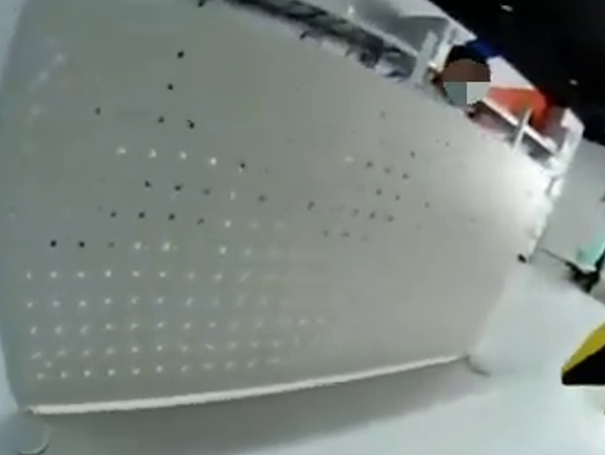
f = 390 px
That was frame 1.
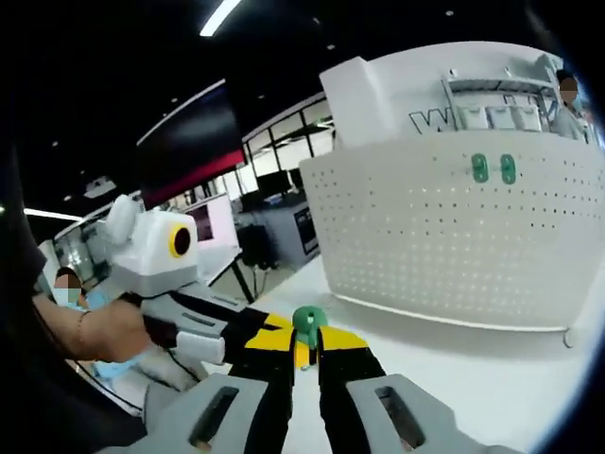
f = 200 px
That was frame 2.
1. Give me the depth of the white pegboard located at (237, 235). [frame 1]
0.35 m
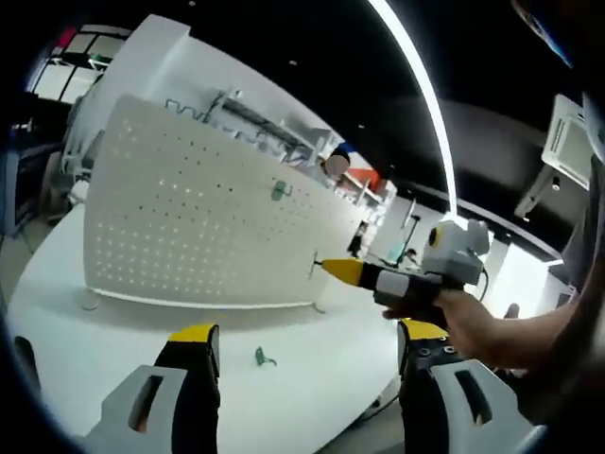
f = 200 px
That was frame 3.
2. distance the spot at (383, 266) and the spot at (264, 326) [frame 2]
0.33 m
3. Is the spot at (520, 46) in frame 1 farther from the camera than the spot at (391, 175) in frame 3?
no
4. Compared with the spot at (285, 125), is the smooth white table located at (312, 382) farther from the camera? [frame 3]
no
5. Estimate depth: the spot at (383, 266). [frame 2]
0.40 m
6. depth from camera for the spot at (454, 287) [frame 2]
0.30 m
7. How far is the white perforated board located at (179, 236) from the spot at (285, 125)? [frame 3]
3.08 m
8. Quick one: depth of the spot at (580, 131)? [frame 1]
4.29 m
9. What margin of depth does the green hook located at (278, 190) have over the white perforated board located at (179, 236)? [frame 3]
0.10 m
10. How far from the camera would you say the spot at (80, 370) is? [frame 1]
0.31 m
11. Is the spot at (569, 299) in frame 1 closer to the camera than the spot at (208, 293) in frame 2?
no
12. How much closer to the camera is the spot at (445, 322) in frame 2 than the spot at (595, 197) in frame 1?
3.76 m
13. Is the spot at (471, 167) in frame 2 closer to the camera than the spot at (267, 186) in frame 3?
yes
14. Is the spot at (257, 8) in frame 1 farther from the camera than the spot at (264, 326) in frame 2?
yes
